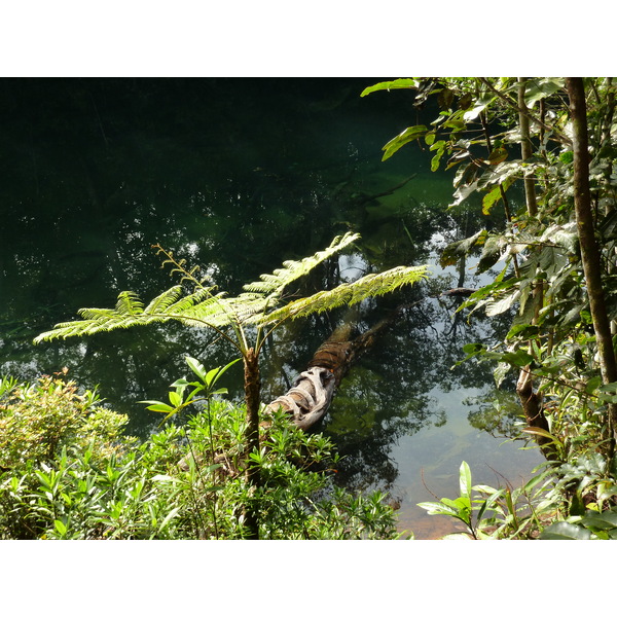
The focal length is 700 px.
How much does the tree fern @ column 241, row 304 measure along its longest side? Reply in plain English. Around 259 centimetres, longest side.
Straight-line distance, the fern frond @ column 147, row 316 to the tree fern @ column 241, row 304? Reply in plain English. About 73 centimetres.
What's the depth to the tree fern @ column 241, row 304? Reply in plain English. The depth is 478 centimetres.
